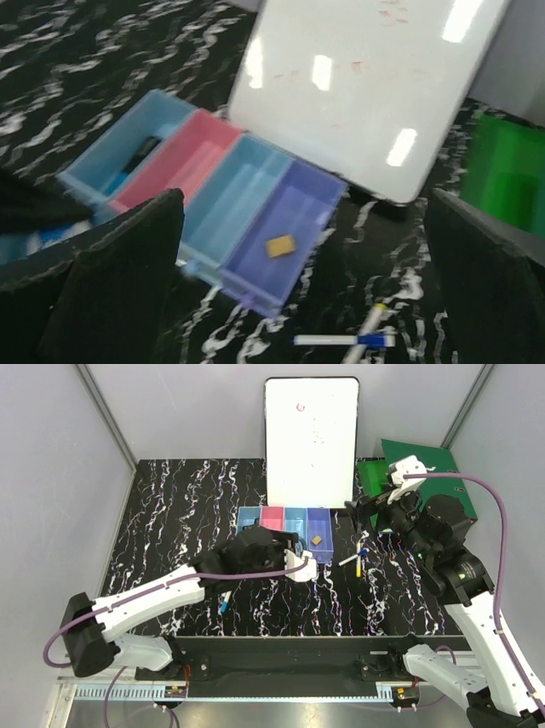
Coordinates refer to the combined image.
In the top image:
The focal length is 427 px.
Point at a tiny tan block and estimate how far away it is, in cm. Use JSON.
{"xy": [281, 246], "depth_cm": 52.5}
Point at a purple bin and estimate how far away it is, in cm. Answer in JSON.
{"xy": [292, 209], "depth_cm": 56.9}
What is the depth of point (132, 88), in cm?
67.6
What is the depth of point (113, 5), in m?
0.791
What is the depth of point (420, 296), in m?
0.520
